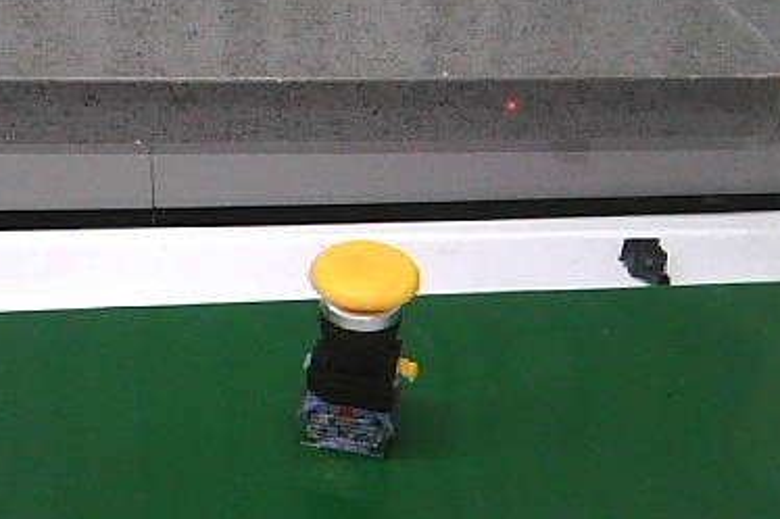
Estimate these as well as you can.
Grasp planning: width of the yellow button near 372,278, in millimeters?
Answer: approx. 37 mm
